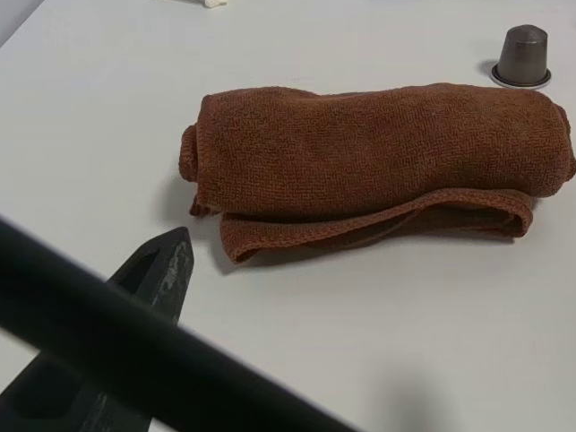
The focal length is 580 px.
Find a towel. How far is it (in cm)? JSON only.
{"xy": [374, 166], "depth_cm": 23.2}
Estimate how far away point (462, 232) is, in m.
0.255
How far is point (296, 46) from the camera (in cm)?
39.1
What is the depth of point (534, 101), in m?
0.250
